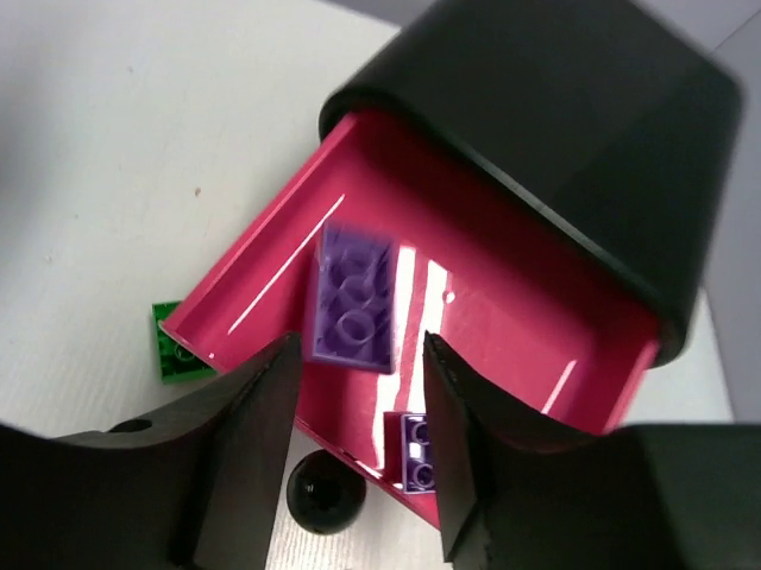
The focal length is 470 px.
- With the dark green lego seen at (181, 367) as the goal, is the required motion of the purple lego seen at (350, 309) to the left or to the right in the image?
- left
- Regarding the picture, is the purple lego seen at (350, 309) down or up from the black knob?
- up
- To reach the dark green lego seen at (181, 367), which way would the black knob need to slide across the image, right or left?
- left
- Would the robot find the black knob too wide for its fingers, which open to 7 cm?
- no
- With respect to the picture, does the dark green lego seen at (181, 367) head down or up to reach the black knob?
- down
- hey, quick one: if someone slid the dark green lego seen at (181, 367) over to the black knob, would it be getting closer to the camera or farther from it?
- closer
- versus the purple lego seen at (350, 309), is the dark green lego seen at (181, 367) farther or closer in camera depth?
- farther
